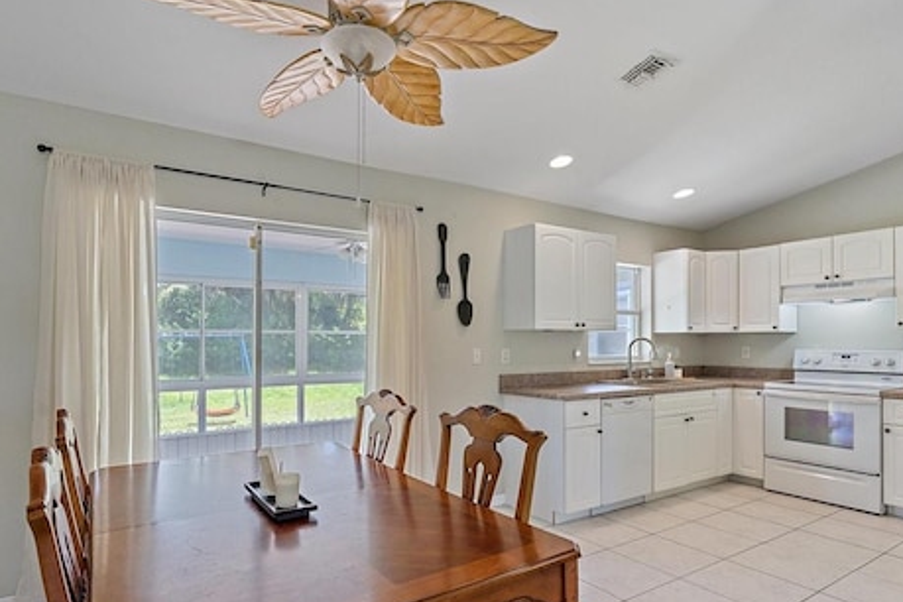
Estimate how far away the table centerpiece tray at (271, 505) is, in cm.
160.4
